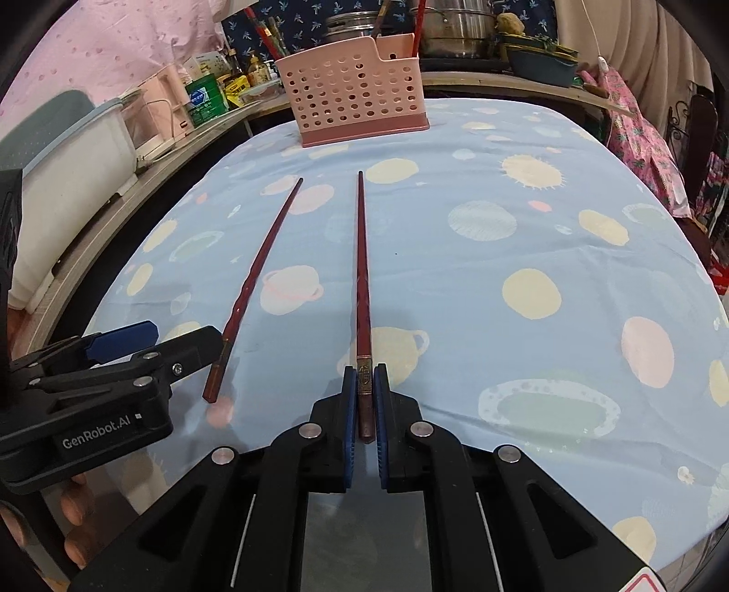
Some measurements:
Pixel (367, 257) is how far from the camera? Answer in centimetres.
18.0
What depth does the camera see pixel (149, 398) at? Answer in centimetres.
6.4
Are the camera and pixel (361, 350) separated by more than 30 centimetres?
no
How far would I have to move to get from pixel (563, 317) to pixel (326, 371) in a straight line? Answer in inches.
5.0
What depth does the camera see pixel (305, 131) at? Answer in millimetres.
343
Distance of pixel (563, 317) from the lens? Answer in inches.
4.9
